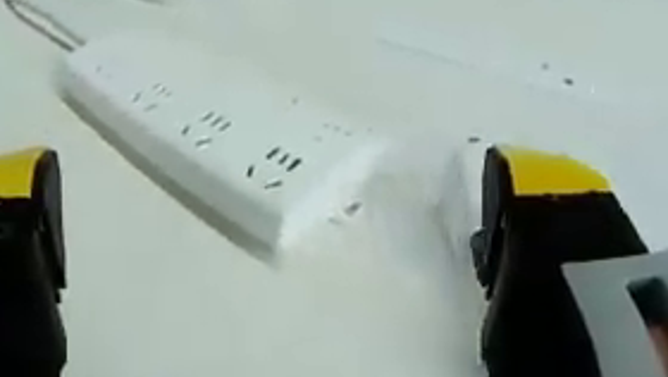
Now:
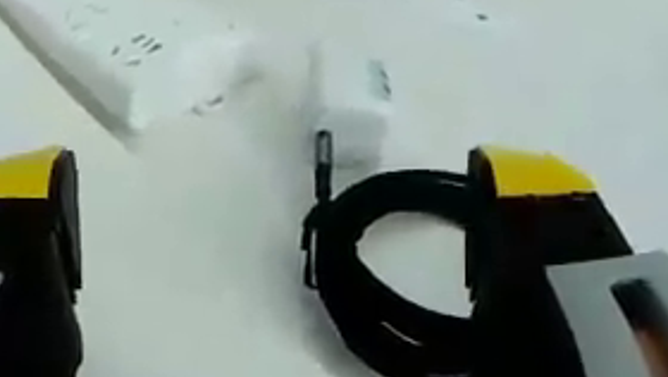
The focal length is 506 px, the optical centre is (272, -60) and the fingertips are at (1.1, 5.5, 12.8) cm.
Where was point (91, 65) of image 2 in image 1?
[222, 185]
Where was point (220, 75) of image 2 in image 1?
[358, 183]
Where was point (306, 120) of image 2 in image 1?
[446, 218]
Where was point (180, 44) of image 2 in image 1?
[317, 156]
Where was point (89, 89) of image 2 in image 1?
[219, 209]
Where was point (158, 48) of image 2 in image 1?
[297, 165]
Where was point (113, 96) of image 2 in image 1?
[254, 219]
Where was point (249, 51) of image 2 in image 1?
[386, 157]
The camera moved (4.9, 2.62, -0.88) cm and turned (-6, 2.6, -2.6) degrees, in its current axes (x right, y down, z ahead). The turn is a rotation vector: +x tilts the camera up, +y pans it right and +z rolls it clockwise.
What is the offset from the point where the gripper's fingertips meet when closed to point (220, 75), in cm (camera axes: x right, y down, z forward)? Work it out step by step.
In image 1: (358, 183)
Lens distortion: noticeable, but triangulation still works here
Corrected for the turn = (358, 183) rotated by (6, -2.6, 2.6) degrees = (322, 122)
Parallax in x = 322 - 220 = 102 px
Pixels from centre = 322 - 272 = 50 px
Depth = (focal length * move right - pixels from centre * move ahead) / parallax = (506 * 4.9 - 50 * (-0.88)) / 102 = (2479.4 - (-44)) / 102 = 2523.4 / 102 = 24.7 cm
Right of the camera = (x - centre x) * depth / focal length = (220 - 272) * 24.7 / 506 = -2.5 cm
Down from the camera = (y - centre y) * depth / focal length = (75 - (-60)) * 24.7 / 506 = 6.6 cm
From the fingertips = (right, down, depth) - fingertips = (-2.5, 6.6, 24.7) - (1.1, 5.5, 12.8) = (-3.6, 1.1, 11.9) cm
Is that point where the fingertips would close? no
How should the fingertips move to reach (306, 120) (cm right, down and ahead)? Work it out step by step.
In image 1: (446, 218)
Lens distortion: too large to triangulate
Estimated depth ~ 21.9 cm
Right of the camera ~ 1.6 cm
Down from the camera ~ 8.1 cm
From the fingertips = (right, down, depth) - fingertips = (1.6, 8.1, 21.9) - (1.1, 5.5, 12.8) = (0.5, 2.6, 9.1) cm
Is that point where the fingertips would close? no
